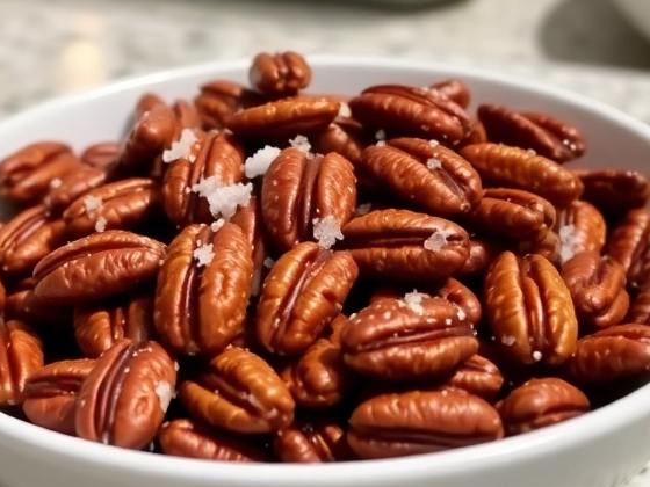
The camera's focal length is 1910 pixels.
How long is the pecan @ column 420, row 422?
about 1.2 inches
